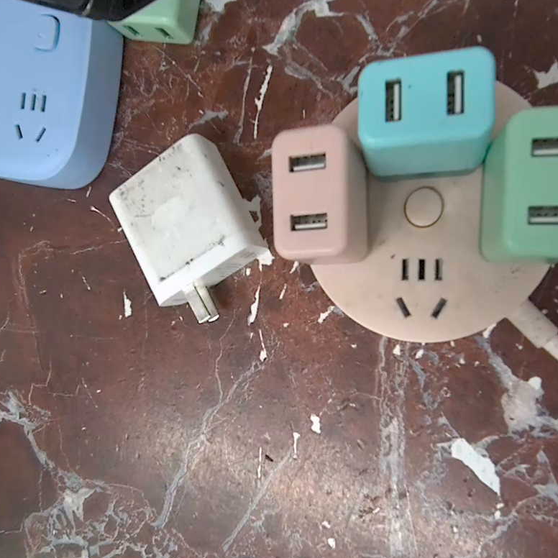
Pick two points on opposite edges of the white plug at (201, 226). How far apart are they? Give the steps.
Actual span: about 5.6 cm
Opposite edges: (137, 259), (246, 204)
Apparent span = sqrt((246 - 137)^2 + (259 - 204)^2) = 122 px
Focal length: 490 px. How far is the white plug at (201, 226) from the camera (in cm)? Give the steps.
Distance from the camera = focal length * actual span / apparent span = 490 * 5.6 / 122 = 22.5 cm
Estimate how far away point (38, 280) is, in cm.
28.5
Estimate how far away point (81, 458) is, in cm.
28.2
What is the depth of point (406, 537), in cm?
22.9
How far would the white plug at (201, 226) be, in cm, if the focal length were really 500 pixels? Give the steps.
Distance from the camera = focal length * actual span / apparent span = 500 * 5.6 / 122 = 23.0 cm
